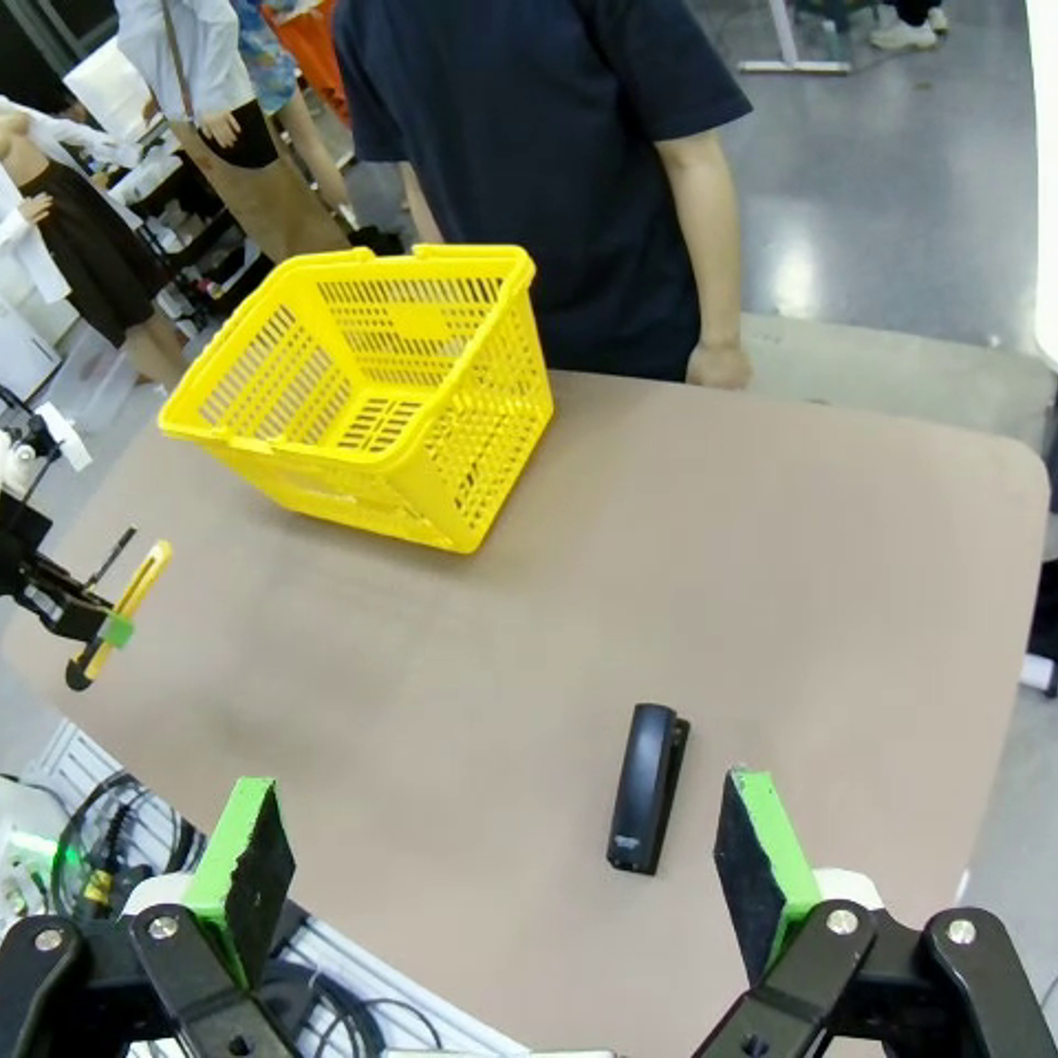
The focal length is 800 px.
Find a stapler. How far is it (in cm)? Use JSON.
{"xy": [646, 785], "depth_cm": 52.4}
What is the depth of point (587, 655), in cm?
65.1
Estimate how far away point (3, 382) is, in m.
3.68
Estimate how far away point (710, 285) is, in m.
0.91
